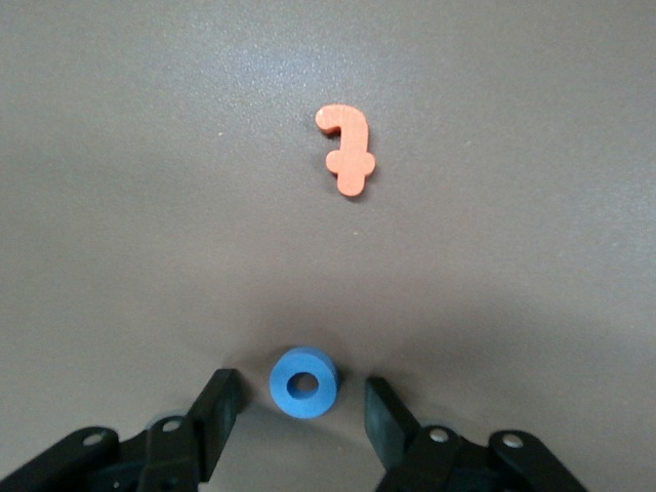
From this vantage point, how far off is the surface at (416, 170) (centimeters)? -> 14.1
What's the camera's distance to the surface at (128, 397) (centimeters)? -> 15.9
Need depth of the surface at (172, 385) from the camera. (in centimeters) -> 15.7
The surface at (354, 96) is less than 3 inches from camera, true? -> nope
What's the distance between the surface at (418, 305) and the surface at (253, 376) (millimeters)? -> 69
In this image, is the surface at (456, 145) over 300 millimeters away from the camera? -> nope
